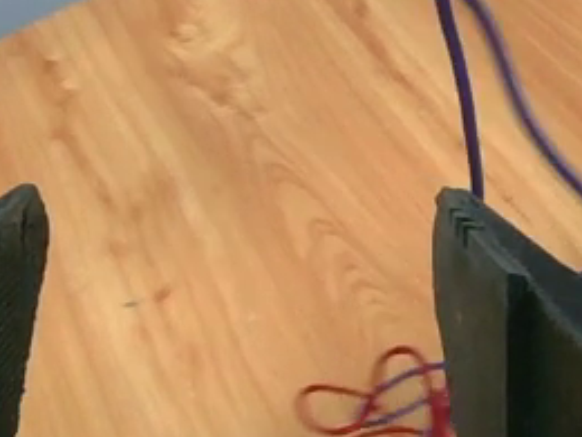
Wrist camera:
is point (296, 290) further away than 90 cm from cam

No

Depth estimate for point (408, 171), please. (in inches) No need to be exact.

19 in

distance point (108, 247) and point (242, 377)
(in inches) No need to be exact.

4 in

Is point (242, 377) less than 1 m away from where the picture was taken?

Yes

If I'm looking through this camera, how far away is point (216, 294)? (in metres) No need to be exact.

0.46 m

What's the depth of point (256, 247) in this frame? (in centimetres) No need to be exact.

47 cm

